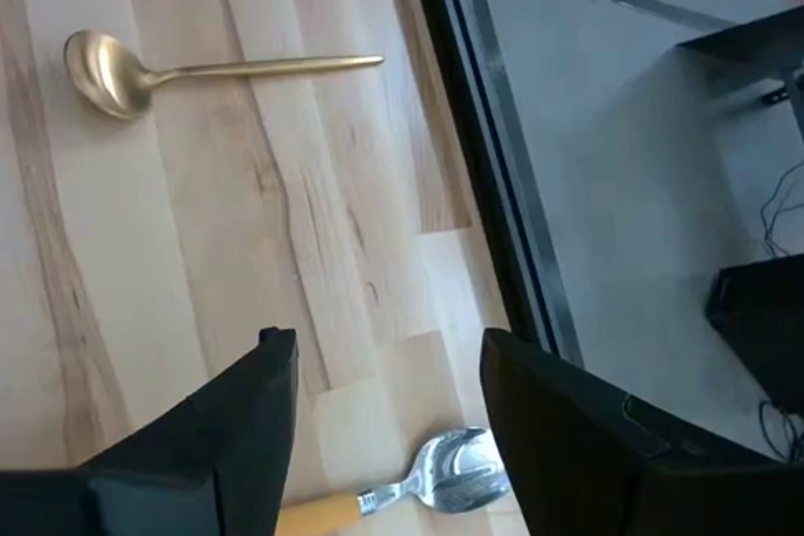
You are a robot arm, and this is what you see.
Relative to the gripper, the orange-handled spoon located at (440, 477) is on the right.
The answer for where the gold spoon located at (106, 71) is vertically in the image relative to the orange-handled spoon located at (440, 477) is up.
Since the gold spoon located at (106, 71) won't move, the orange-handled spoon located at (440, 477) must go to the left in the image to meet it.
